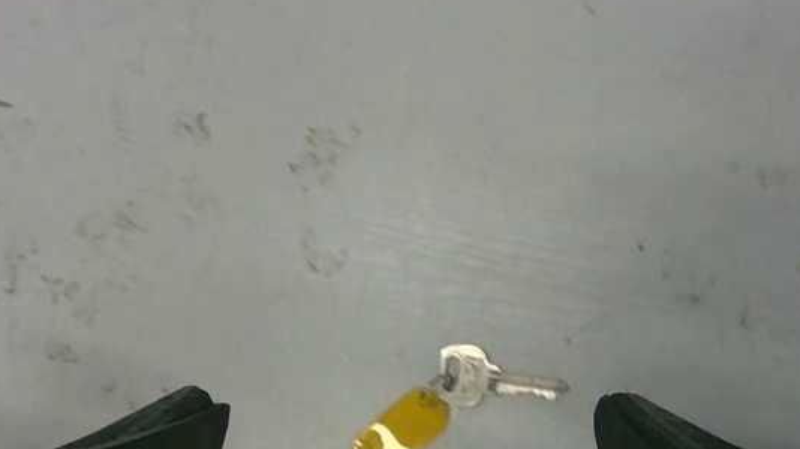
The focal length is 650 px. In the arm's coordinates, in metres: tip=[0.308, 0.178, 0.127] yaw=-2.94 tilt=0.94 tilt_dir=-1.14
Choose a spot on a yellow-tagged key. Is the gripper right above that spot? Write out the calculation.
Yellow-tagged key: pixel (412, 421)
Spot straight below the gripper: (497, 369)
Offset right in the image ≈ -0.035 m
Offset up in the image ≈ -0.022 m
Image right, in the arm's axes = (cos(yaw), sin(yaw)) = (cos(-2.94), sin(-2.94)) = (-0.980, -0.200)
Image up, in the arm's axes = (-sin(yaw), cos(yaw)) = (0.200, -0.980)
Move = offset right × image right + offset up × image up = -0.035 × (-0.980, -0.200) + (-0.022) × (0.200, -0.980) = (0.030, 0.029) m
Target = tip + move = (0.308, 0.178) + (0.030, 0.029) = (0.338, 0.207) m
Length of the move = √(0.030² + 0.029²) = 0.042 m
Lined up (within 0.02 m)? 0.042 ≥ 0.02, so no
